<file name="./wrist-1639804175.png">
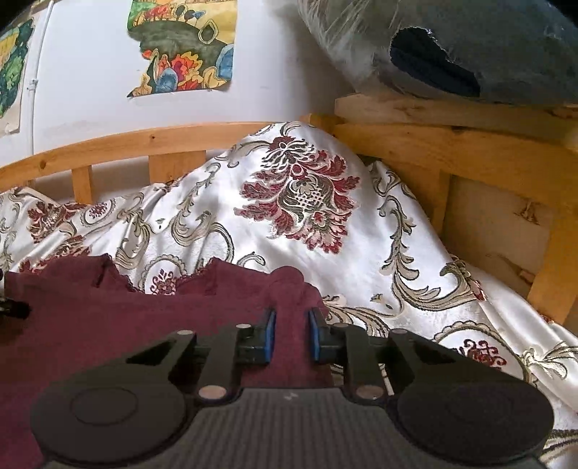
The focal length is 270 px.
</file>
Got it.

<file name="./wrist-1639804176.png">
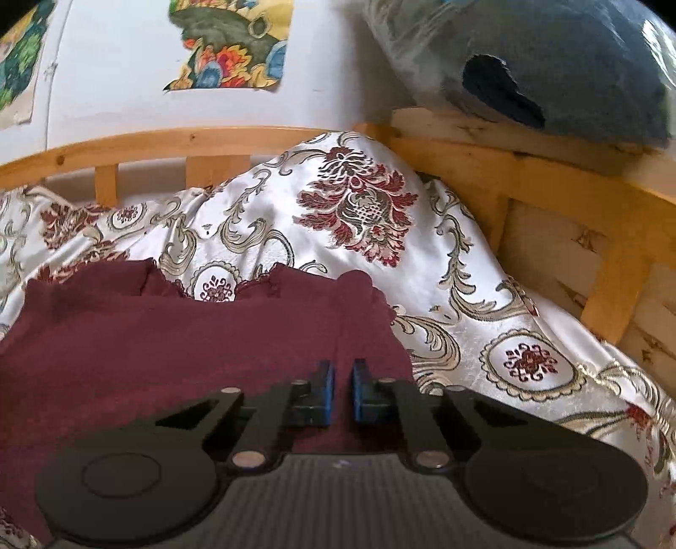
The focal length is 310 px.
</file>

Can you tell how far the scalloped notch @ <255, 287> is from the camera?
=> 27.4 centimetres
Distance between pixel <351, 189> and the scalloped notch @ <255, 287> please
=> 18.5 centimetres
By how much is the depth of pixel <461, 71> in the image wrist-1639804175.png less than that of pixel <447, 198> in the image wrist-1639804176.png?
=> 23.1 centimetres
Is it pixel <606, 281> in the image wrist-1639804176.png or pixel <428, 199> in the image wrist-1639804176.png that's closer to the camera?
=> pixel <606, 281> in the image wrist-1639804176.png
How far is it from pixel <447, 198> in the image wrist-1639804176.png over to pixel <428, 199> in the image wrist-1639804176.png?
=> 3.5 centimetres
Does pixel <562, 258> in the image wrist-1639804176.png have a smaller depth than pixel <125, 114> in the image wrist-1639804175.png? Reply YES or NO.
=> YES
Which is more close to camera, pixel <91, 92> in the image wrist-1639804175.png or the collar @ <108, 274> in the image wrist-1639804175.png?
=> the collar @ <108, 274> in the image wrist-1639804175.png
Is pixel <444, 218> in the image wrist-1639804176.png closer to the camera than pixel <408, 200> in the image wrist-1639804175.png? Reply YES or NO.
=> NO
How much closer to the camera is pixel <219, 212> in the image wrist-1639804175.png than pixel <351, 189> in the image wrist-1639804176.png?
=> 7.0 centimetres
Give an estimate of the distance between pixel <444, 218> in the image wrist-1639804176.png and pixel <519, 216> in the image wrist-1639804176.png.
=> 9.6 centimetres
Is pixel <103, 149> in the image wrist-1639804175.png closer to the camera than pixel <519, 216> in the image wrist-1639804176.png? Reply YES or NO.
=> NO
